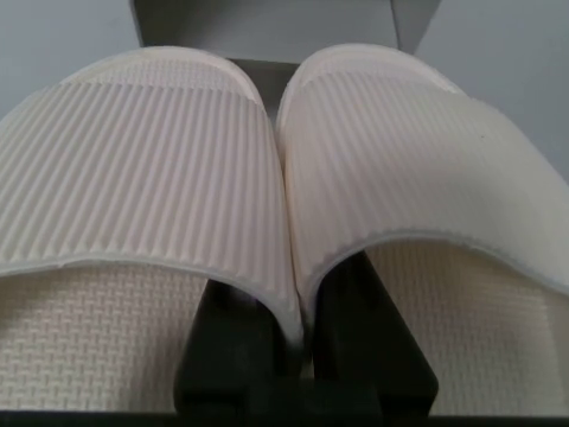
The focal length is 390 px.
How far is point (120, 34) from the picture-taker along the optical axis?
33.2cm

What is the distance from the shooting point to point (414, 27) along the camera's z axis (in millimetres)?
324

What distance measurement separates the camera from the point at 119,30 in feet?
1.08

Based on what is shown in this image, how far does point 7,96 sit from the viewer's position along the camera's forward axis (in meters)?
0.39

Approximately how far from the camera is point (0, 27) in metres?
0.32

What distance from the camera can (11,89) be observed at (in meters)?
0.38
